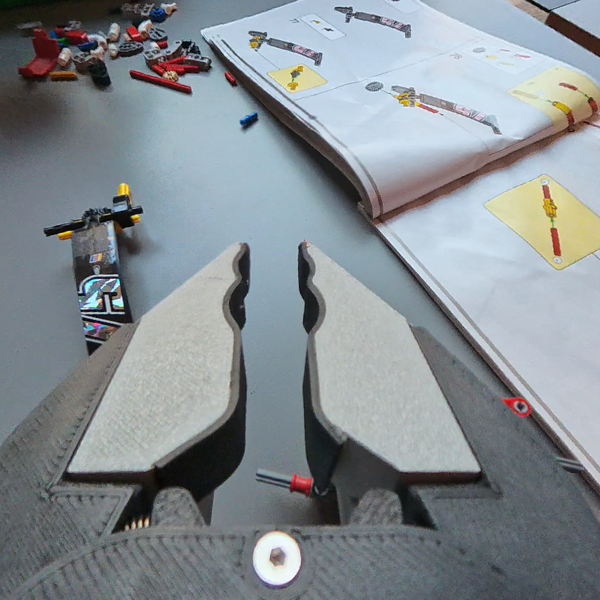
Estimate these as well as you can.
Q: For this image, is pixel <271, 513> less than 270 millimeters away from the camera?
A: yep
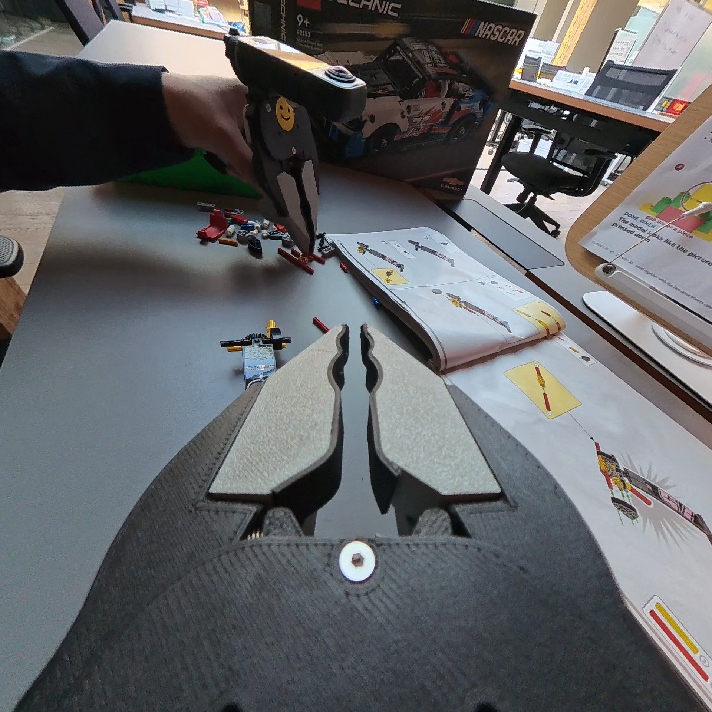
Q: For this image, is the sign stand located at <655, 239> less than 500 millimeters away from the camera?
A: yep
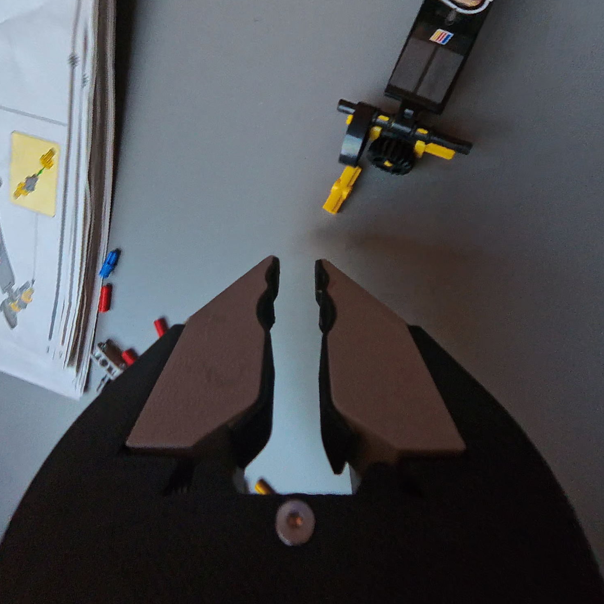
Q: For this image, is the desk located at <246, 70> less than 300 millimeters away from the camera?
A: yep
